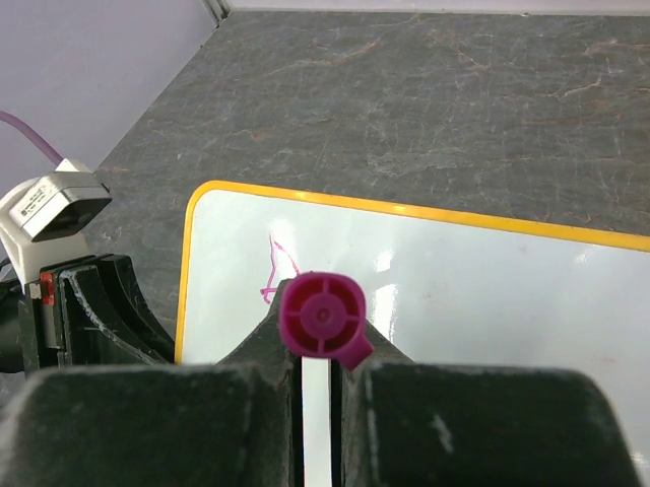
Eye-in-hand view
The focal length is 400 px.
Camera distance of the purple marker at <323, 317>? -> 6.9 cm.
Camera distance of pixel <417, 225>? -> 18.6 cm.
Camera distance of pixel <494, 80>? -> 44.9 cm.
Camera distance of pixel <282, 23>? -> 65.6 cm.
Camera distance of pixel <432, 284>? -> 18.6 cm.
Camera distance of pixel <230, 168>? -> 51.6 cm.
